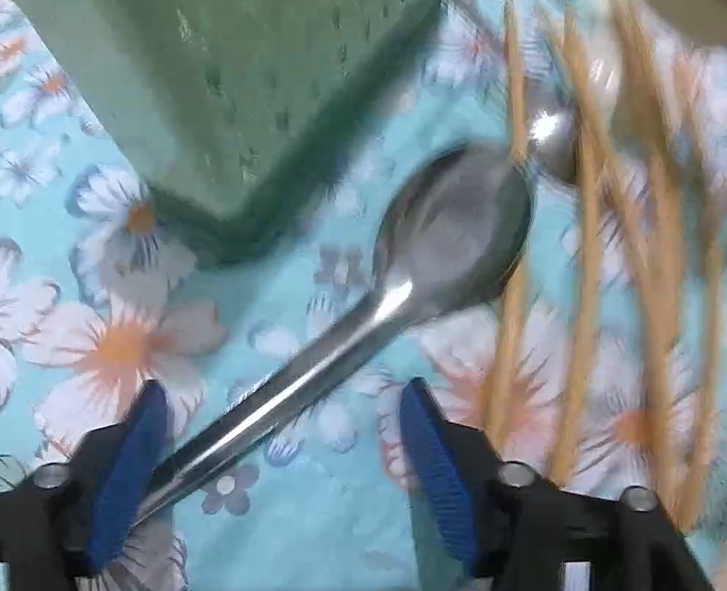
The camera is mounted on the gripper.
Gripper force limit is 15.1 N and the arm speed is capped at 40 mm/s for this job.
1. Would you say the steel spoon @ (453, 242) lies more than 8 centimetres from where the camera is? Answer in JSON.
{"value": true}
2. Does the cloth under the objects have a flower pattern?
Yes, it does.
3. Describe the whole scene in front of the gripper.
A shiny metal spoon lies on a light blue cloth printed with flowers, with the dark and blue gripper fingers at the bottom of the view. A green container sits at the upper left. Several thin, tan sticks are on the right, with other shiny, rounded items partly visible near them.
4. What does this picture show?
A gripper with blue pads is over a metal spoon on a floral cloth, with a green container and thin tan sticks nearby.
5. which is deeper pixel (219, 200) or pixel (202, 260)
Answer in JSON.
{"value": "pixel (202, 260)"}
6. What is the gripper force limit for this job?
The gripper force limit is 15.1 N.
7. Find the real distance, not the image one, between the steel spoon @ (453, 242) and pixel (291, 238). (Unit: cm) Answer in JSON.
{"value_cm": 5.5}
